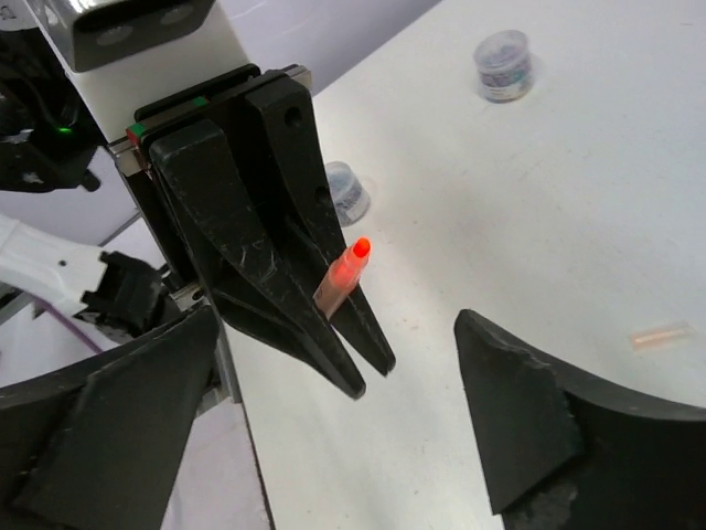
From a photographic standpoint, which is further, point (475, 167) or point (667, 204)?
point (475, 167)

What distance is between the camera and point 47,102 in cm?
21.0

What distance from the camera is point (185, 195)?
0.460 ft

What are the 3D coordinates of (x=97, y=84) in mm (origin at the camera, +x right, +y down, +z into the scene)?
(-78, -57, 131)

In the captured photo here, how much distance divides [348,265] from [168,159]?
0.211ft

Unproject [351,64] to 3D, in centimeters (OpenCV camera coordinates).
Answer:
(-0.4, -35.1, 73.1)

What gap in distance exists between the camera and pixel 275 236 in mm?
195

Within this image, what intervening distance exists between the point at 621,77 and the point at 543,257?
0.229m

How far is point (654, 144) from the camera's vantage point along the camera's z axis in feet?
1.319

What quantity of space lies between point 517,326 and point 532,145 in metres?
0.209

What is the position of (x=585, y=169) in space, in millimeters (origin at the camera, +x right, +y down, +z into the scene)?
(228, -100, 422)

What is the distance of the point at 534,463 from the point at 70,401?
89 mm

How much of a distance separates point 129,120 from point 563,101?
0.472 m

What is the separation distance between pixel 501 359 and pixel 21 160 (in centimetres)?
25.3

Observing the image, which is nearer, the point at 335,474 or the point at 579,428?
the point at 579,428

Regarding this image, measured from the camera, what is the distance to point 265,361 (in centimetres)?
48.8

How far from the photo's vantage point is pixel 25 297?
79.5cm

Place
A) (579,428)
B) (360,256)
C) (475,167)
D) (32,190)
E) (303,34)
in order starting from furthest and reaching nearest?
(303,34)
(475,167)
(32,190)
(360,256)
(579,428)

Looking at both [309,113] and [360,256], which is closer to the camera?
[360,256]

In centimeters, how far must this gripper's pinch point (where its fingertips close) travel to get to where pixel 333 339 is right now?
2.6

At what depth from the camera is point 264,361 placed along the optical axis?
0.488 metres

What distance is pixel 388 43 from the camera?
0.679 metres

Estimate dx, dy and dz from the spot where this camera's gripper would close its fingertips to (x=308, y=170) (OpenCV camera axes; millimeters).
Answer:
(-11, -55, 18)

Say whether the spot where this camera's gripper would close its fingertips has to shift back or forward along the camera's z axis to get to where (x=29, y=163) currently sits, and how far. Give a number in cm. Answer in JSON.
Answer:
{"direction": "forward", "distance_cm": 7.5}

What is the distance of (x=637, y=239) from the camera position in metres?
0.369

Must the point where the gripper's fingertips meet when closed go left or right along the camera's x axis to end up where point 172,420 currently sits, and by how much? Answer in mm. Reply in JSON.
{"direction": "left", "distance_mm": 42}

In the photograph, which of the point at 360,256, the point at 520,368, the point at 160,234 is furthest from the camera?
the point at 160,234
